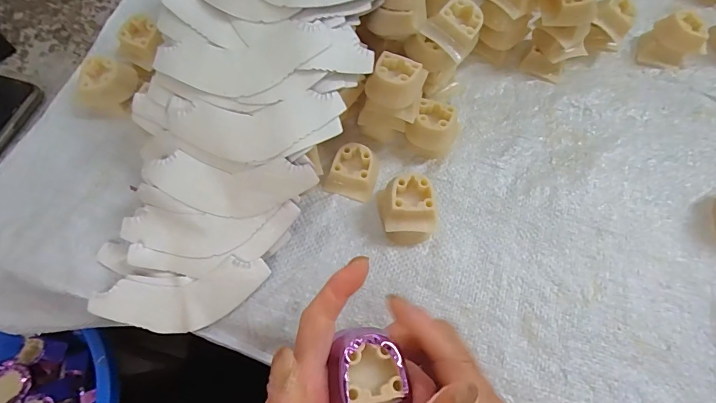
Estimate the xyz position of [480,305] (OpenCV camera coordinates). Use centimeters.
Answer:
(8.6, 7.4, 26.7)

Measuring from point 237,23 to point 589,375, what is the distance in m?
0.330

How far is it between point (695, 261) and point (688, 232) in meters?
0.024

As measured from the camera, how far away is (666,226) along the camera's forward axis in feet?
0.962

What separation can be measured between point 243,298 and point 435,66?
0.229 metres

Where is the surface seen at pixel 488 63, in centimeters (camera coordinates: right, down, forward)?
(12.2, -12.9, 35.4)

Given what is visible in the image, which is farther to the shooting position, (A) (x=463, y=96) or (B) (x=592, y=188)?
(A) (x=463, y=96)

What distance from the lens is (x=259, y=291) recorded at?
10.36 inches

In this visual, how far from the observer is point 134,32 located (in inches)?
12.92

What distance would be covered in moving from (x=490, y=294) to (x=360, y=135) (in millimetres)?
161

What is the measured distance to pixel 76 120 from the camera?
31.4 cm

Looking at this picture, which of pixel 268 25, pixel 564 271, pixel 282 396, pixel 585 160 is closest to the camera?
pixel 282 396

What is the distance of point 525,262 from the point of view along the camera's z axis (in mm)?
281

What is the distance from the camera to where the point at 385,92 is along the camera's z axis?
268 mm

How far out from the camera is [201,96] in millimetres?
251

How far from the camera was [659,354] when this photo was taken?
257mm

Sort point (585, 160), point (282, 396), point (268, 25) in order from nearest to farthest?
1. point (282, 396)
2. point (268, 25)
3. point (585, 160)

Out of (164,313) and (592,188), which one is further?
(592,188)

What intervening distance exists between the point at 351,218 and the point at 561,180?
0.174 metres

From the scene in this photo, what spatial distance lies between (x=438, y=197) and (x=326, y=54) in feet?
0.447

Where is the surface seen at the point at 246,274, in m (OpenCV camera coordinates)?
(-0.076, 0.050, 0.260)

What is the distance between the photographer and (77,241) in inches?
10.75

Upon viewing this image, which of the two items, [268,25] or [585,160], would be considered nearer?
[268,25]
